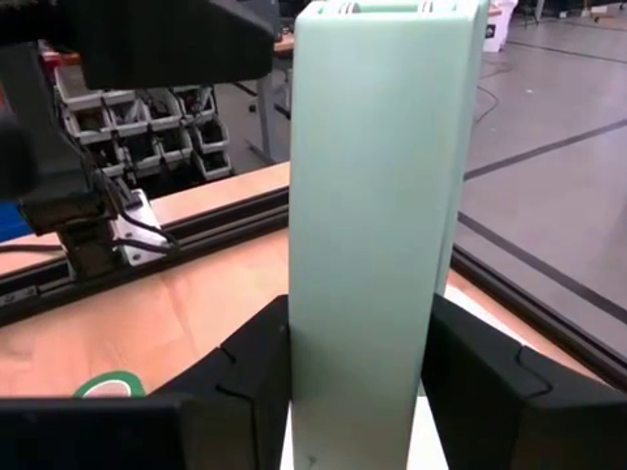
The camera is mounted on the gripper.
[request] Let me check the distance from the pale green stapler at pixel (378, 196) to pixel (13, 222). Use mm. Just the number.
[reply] 2129
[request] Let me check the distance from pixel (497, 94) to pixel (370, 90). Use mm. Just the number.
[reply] 4129
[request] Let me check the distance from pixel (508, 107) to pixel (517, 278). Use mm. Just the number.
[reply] 2139
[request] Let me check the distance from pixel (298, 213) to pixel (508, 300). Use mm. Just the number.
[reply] 427
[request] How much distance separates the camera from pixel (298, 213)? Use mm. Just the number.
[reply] 77
